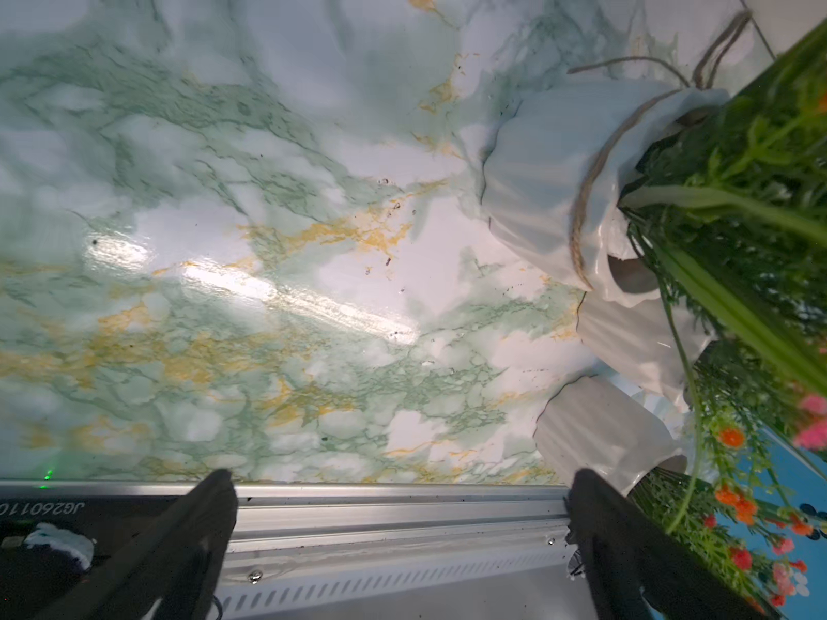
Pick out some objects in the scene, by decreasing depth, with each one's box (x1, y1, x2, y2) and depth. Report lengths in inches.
- white ceramic vase: [534, 377, 687, 495], 11.1 in
- white ceramic vase: [577, 293, 714, 412], 9.4 in
- white ceramic vase: [482, 80, 729, 306], 6.2 in

